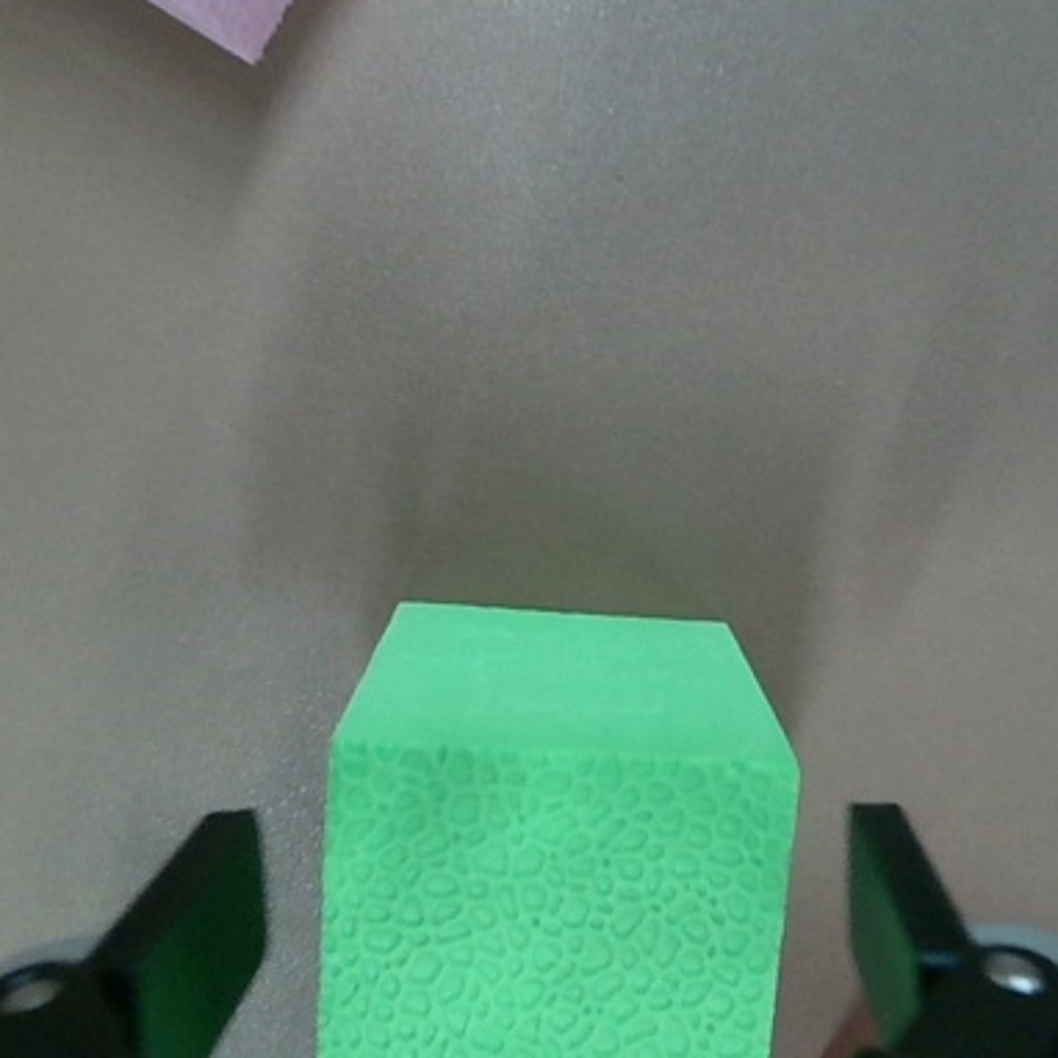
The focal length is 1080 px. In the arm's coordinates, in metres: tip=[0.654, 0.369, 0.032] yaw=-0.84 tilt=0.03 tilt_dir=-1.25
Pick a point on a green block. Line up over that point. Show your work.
Green block: at (560, 857)
Where the gripper would land: (556, 832)
Gap right in the picture ≈ 0.002 m
Gap up in the picture ≈ 0.011 m (as if seen from straight overhead; perspective puts the point's pixel below the landing spot)
Picture right, in the arm's axes = (cos(yaw), sin(yaw)) = (cos(-0.84), sin(-0.84)) = (0.667, -0.745)
Picture up, in the arm's axes = (-sin(yaw), cos(yaw)) = (0.745, 0.667)
Move = gap right * picture right + gap up * picture up = 0.002 * (0.667, -0.745) + 0.011 * (0.745, 0.667) = (0.010, 0.006) m
New position = tip + move = (0.654, 0.369) + (0.010, 0.006) = (0.664, 0.375) m
Distance to move = sqrt(0.010^2 + 0.006^2) = 0.012 m
Already lined up (within 0.02 m)? 0.012 < 0.02, so yes
